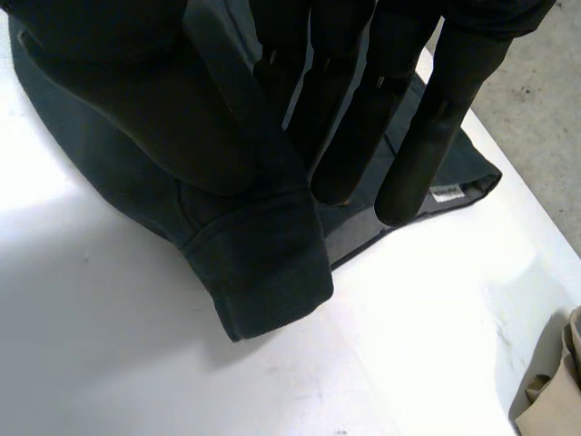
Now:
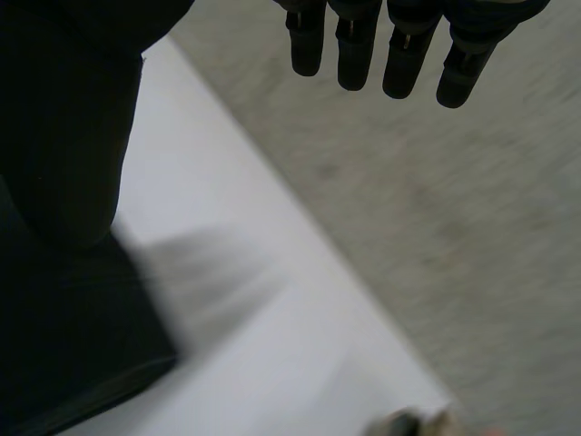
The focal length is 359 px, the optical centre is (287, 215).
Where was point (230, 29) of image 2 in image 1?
out of view
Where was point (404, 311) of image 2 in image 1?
out of view
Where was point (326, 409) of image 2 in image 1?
[521, 289]
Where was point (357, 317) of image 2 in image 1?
[540, 234]
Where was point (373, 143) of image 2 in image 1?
out of view
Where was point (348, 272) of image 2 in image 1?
[530, 196]
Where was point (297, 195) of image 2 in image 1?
[482, 120]
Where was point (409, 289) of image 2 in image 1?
out of view
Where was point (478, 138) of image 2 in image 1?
out of view
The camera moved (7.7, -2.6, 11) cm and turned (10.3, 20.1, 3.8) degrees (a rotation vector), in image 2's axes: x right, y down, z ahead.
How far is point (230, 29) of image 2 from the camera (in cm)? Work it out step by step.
Match in image 1: out of view, so can't triangulate
Depth by eye: about 59.7 cm
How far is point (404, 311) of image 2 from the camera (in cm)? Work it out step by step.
Match in image 1: out of view, so can't triangulate
Depth by eye: about 55.1 cm
